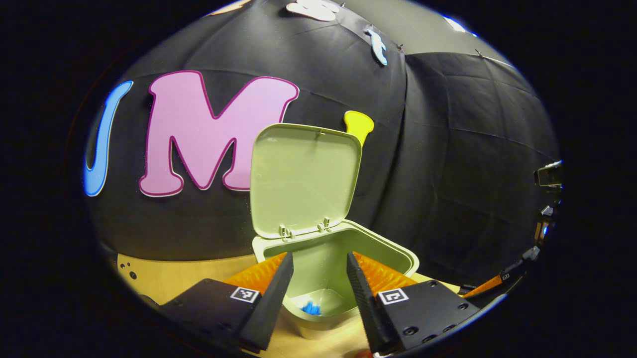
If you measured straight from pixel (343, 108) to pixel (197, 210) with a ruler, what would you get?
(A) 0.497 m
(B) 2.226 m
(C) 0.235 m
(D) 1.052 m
A

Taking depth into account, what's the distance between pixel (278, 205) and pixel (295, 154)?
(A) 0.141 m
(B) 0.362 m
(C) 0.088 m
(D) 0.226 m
C

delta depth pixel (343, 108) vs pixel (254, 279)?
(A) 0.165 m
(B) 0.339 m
B

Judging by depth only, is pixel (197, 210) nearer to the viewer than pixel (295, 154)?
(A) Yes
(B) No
B

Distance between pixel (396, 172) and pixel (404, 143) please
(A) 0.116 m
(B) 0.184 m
B

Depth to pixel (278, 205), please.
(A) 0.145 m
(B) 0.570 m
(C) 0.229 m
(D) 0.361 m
C

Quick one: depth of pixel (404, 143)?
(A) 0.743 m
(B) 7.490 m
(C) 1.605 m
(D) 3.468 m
A

